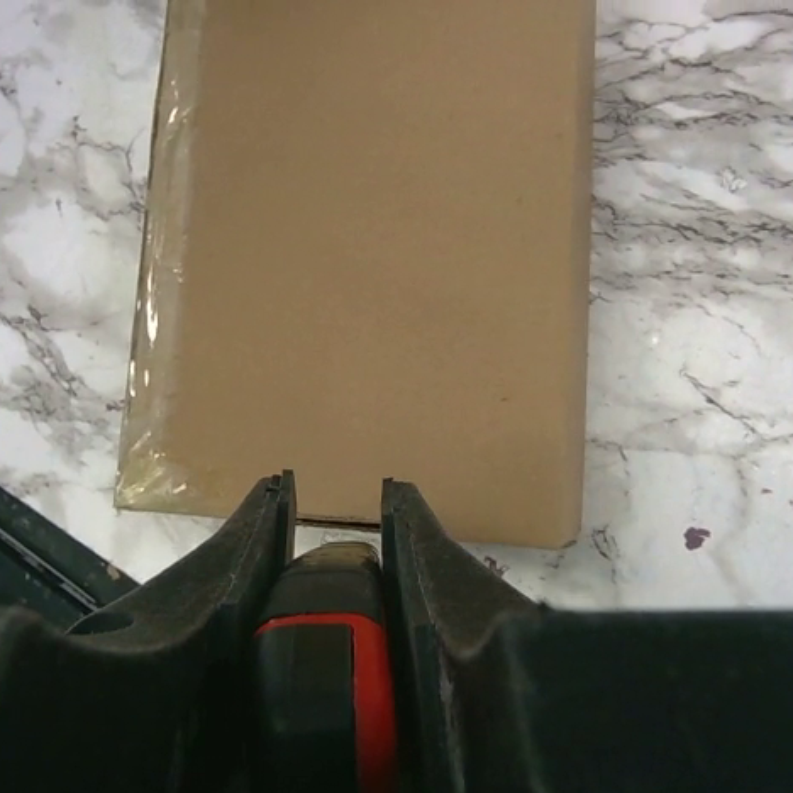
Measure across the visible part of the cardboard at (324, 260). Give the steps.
Real size ≈ 18.0 cm
Edge pixels: (147, 251), (587, 274)
Size in pixels = √((587 - 147)² + (274 - 251)²) = 441 px
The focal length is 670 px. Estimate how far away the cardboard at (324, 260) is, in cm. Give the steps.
Distance = focal length · real size / size in pixels = 670 · 18.0 / 441 = 27.3 cm
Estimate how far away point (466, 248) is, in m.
0.243
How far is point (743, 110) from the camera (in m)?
0.263
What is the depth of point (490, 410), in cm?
23.9
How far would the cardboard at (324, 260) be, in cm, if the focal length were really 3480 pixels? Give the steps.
Distance = focal length · real size / size in pixels = 3480 · 18.0 / 441 = 142.0 cm
